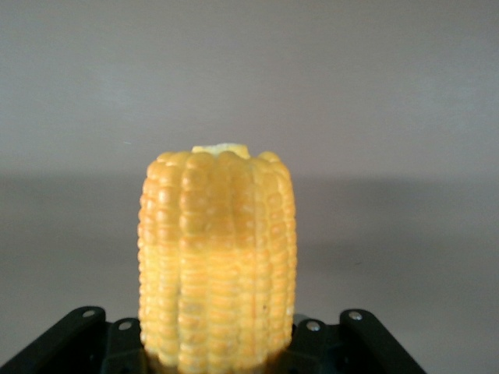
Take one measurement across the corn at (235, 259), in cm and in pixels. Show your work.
Real span ≈ 5.0 cm
Edge pixels: (139, 259), (295, 259)
Span in pixels = 295 - 139 = 156 px
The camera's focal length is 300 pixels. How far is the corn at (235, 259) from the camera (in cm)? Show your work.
Depth = focal length · real span / span in pixels = 300 · 5.0 / 156 = 9.6 cm
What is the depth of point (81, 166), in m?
0.324
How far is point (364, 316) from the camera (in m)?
0.104
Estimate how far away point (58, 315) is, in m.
0.357
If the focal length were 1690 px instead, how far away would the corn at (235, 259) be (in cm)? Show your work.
Depth = focal length · real span / span in pixels = 1690 · 5.0 / 156 = 54.2 cm
